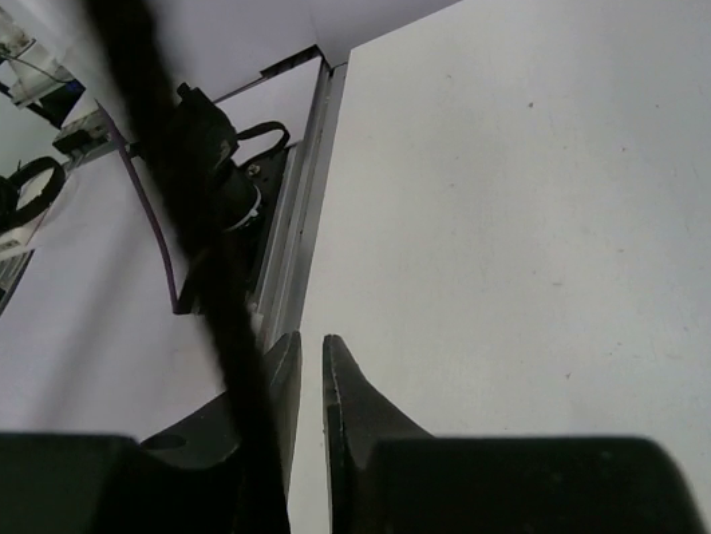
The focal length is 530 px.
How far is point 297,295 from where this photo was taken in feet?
1.543

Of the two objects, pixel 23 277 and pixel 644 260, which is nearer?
pixel 644 260

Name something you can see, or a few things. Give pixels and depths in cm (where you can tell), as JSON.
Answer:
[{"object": "metal rail", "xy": [293, 226], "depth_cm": 54.0}, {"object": "cord", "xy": [173, 173]}]

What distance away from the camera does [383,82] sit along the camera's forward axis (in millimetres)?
624

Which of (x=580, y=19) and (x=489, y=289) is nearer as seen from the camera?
(x=489, y=289)

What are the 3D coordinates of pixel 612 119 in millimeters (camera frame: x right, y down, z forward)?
(201, -115, 421)

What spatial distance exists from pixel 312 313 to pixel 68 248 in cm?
51.1

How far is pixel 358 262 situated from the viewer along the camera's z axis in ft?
1.490

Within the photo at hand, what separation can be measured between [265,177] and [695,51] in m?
0.416

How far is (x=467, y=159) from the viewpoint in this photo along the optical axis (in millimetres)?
471

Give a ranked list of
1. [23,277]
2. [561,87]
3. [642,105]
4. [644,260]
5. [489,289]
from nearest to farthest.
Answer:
1. [644,260]
2. [489,289]
3. [642,105]
4. [561,87]
5. [23,277]

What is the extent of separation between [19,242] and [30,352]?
0.958 ft

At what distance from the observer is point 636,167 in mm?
382

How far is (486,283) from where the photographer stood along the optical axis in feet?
1.246

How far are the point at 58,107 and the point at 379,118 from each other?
120.3cm

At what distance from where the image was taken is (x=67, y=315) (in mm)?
644

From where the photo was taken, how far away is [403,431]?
0.266ft

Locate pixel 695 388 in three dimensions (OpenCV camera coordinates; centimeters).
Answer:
(17.8, 6.4, 27.7)
